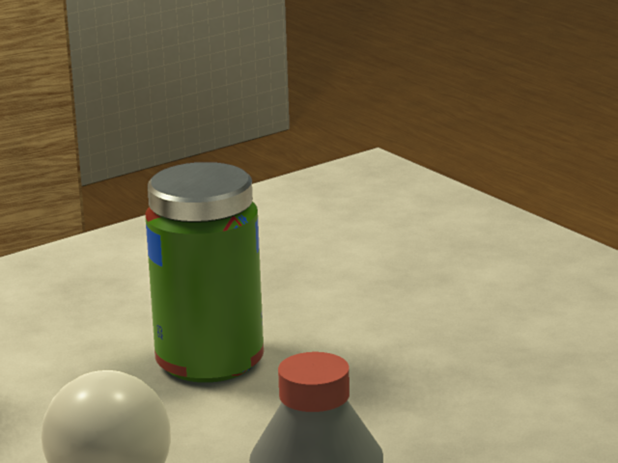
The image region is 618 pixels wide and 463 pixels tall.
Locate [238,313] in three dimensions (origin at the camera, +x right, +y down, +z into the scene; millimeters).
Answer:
(-41, 47, 1057)

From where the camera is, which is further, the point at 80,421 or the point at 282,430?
the point at 80,421

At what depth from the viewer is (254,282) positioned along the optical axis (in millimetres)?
1063

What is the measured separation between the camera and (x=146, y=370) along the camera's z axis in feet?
3.577

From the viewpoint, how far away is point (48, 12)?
222.2 cm

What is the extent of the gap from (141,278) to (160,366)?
143 mm

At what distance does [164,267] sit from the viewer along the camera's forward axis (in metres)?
1.047

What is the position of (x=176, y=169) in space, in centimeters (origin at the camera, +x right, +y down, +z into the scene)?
(-7.7, -3.6, 106.9)

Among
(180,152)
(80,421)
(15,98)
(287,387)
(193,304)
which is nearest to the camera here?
(287,387)

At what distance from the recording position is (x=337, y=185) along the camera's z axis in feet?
4.444

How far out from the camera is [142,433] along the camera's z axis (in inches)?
36.46

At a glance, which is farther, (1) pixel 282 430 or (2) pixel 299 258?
(2) pixel 299 258

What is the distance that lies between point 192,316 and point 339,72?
2848 millimetres

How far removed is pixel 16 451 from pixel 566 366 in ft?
1.055

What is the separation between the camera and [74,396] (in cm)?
93.0

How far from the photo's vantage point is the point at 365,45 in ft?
13.255

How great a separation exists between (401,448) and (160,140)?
7.936 ft
